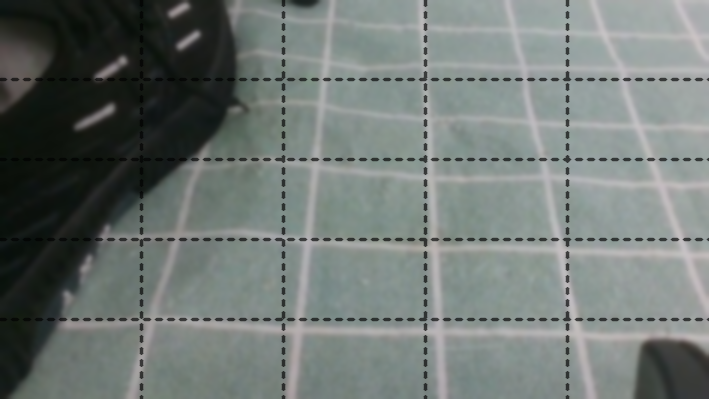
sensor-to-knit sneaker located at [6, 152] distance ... 22.3 centimetres
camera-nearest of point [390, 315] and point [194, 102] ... point [390, 315]
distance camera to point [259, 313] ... 27.5 centimetres
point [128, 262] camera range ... 29.2 centimetres
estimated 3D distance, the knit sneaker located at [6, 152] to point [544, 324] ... 17.9 centimetres
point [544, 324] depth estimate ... 27.2 centimetres
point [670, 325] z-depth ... 27.1 centimetres
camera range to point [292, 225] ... 30.7 centimetres
